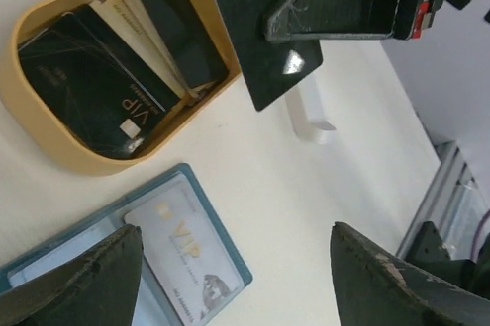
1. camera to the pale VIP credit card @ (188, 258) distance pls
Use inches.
Its depth is about 11.3 in.
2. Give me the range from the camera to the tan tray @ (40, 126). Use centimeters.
About 23.0 cm from the camera.
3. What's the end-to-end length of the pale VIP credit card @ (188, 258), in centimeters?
About 8.7 cm.
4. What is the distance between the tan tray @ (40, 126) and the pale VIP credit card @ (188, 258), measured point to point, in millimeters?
They're about 124 mm apart.
